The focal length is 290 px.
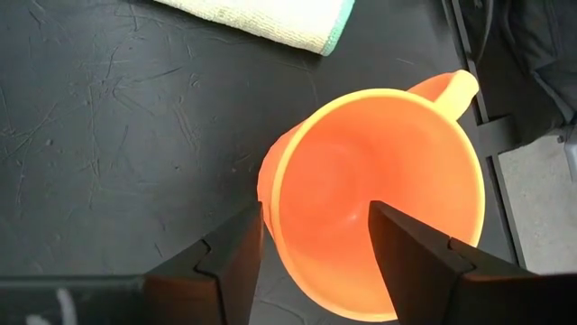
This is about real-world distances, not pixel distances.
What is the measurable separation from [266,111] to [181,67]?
6.0 centimetres

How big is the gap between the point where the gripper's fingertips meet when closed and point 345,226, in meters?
0.085

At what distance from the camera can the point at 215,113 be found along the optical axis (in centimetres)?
18.8

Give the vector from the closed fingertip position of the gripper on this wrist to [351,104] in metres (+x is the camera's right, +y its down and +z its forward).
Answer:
(0.014, -0.044, 0.008)

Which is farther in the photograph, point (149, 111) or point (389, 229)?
point (149, 111)

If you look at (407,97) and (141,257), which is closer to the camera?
(407,97)

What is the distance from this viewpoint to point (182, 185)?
18.3 centimetres

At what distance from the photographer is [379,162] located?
0.572ft

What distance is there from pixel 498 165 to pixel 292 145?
21.8 centimetres

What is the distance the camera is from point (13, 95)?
16.2 cm

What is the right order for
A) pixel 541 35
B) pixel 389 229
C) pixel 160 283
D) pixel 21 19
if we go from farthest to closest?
1. pixel 541 35
2. pixel 21 19
3. pixel 389 229
4. pixel 160 283

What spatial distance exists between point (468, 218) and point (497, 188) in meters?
0.151

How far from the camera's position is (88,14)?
0.559 feet

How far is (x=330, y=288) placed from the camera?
12.1cm

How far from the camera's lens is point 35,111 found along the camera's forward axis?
0.164 meters

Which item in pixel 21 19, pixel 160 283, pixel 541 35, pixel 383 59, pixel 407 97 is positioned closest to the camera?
pixel 160 283

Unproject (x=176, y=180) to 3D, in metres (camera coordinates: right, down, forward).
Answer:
(-0.072, 0.009, 0.182)

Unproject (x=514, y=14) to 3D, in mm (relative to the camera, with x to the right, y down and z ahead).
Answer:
(343, -231, 443)

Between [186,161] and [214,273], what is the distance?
13.7 cm

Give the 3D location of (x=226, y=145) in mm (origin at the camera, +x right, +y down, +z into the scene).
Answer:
(-41, -13, 189)

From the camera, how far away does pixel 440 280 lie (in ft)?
0.211

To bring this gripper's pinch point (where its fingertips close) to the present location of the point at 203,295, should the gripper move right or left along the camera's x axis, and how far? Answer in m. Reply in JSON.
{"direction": "left", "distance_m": 0.026}

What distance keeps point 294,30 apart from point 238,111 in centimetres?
6.1

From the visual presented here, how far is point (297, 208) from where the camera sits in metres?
0.187

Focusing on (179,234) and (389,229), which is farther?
(179,234)

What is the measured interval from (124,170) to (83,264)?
6.0 centimetres

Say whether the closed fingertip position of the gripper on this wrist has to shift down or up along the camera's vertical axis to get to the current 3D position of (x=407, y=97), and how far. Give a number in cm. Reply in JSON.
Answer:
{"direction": "up", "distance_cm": 4.5}
